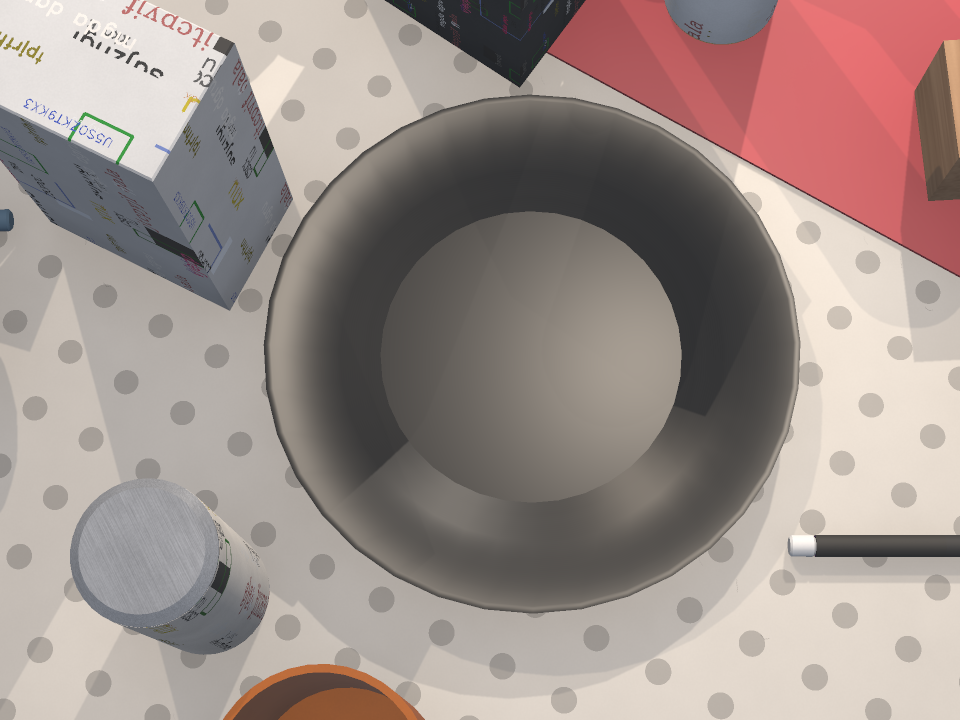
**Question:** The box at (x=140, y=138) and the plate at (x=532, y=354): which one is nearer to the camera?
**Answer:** the box

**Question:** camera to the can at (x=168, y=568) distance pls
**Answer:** ~0.579 meters

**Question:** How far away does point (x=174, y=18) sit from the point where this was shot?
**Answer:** ~0.597 meters

